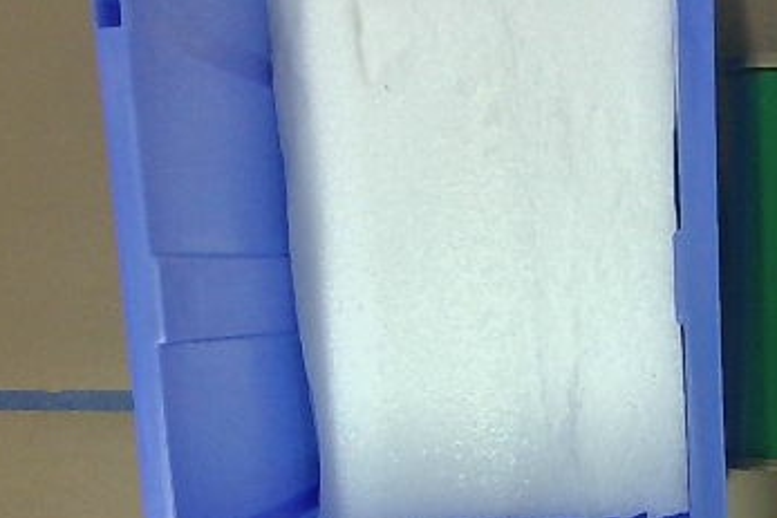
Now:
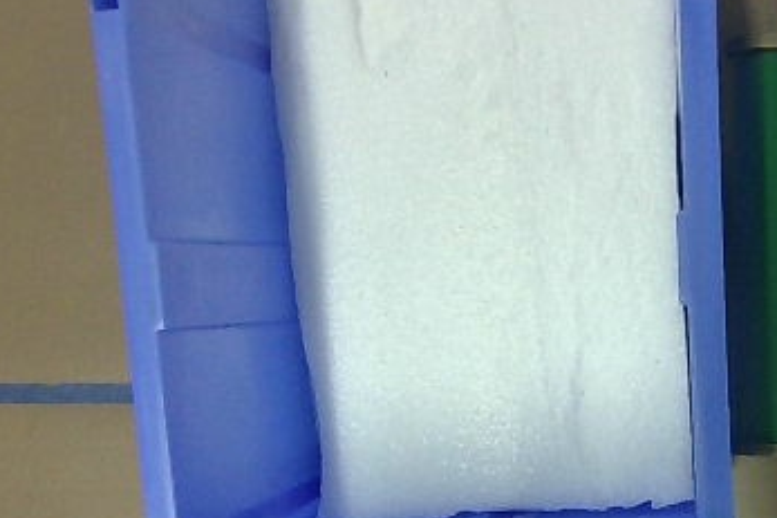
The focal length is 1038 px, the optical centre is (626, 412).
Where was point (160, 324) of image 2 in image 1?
[161, 337]
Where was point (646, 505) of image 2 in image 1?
[641, 517]
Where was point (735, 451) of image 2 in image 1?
[730, 466]
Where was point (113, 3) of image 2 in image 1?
[116, 20]
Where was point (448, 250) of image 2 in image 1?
[448, 263]
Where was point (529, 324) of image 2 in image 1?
[527, 337]
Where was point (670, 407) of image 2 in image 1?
[666, 420]
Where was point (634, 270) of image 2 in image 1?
[632, 284]
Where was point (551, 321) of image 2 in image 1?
[549, 335]
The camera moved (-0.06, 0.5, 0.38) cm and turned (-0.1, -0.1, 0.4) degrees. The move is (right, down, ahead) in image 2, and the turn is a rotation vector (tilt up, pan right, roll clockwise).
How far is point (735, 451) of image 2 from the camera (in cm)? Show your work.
In image 1: (730, 466)
Lens distortion: small
With the camera's turn undone = (730, 466) rotated by (0.1, 0.1, -0.4) degrees = (732, 463)
Shift in y = 463 - 451 = 12 px
Pixels from centre = 463 - 412 = 51 px
Depth = (focal length * move down - pixels from centre * move ahead) / shift = (1038 * 0.5 - 51 * 0.38) / 12 = (519 - 19.38) / 12 = 499.62 / 12 = 41.6 cm
